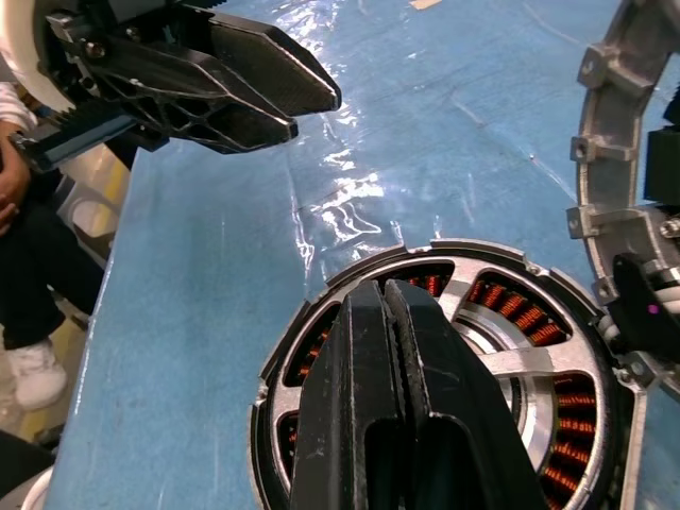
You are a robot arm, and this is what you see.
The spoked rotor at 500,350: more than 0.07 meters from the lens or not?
Yes

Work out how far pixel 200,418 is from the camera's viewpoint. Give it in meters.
That's 0.152 meters.

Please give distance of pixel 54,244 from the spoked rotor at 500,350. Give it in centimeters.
Estimated: 99.3 centimeters.

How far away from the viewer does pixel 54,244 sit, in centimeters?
Somewhere near 87.3 centimeters.

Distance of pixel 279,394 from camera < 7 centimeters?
No

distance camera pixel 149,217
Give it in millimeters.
257 millimeters, roughly.

